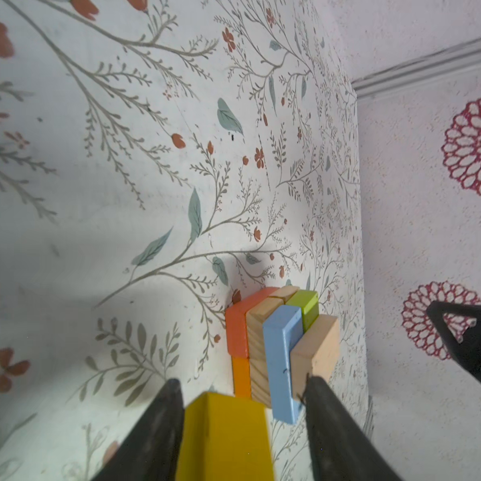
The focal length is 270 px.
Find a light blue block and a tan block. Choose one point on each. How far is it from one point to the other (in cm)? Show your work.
Light blue block: pixel (282, 328), depth ≈ 15.6 cm
Tan block: pixel (314, 354), depth ≈ 15.5 cm
Gap in the image plane ≈ 2.3 cm
Depth gap = 15.6 - 15.5 = 0.1 cm
Total distance = sqrt(gap in the image plane^2 + depth gap^2) = sqrt(2.3^2 + 0.1^2) = 2.3 cm
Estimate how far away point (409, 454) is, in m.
0.666
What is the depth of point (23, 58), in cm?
9.1
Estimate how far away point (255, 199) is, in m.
0.220
